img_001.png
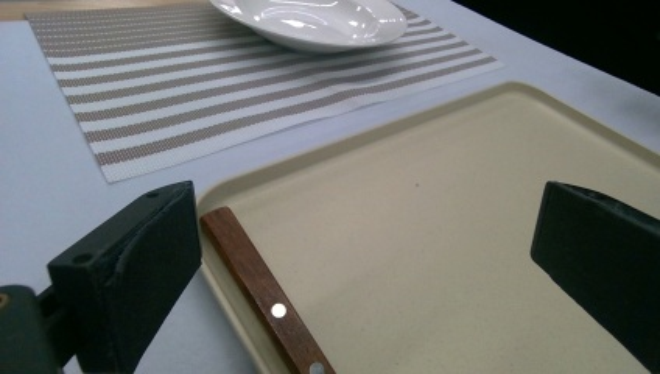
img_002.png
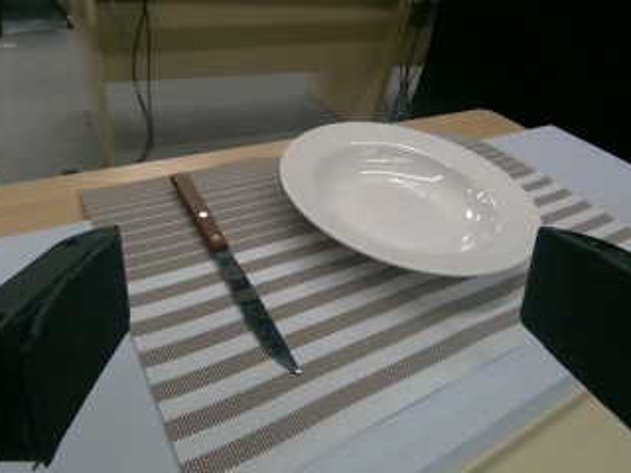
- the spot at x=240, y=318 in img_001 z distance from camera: 5.8 in.
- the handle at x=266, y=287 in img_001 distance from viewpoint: 5.8 in.
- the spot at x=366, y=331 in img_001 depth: 6.1 in.
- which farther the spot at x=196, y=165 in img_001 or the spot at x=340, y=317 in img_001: The spot at x=196, y=165 in img_001.
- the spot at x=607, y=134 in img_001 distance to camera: 12.6 in.
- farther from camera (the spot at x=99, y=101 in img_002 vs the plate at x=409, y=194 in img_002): The spot at x=99, y=101 in img_002.
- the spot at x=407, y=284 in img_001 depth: 7.0 in.
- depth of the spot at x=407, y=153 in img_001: 9.9 in.
